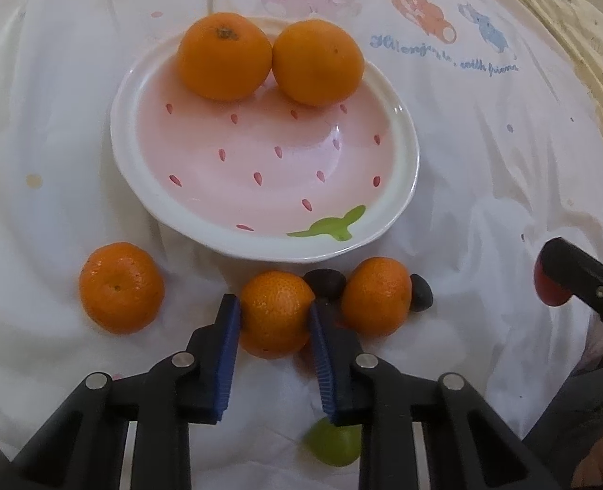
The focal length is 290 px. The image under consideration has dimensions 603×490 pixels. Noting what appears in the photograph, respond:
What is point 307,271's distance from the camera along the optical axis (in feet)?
0.541

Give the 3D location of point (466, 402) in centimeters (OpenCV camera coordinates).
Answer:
(4.5, 4.2, 6.1)

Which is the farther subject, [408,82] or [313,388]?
[408,82]

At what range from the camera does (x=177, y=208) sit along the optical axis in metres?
0.132

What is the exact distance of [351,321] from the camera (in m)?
0.148

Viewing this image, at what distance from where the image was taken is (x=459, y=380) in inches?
2.72

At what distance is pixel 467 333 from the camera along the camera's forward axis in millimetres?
174

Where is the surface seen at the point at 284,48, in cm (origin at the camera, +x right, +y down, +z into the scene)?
(-0.8, -12.4, 15.4)

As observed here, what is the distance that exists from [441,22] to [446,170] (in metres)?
0.253

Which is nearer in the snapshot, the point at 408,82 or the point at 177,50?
the point at 177,50

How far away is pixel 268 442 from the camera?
0.426ft

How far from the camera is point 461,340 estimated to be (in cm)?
17.2

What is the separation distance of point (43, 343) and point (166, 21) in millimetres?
251

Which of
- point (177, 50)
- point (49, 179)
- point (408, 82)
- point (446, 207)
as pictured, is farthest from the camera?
point (408, 82)

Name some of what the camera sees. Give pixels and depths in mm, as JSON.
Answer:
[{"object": "strawberry plate", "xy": [407, 151], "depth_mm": 182}, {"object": "white sheet", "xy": [485, 193], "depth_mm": 218}, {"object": "green fruit", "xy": [331, 447], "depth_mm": 121}]

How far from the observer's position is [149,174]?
13.2cm

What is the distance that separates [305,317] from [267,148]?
0.361 feet
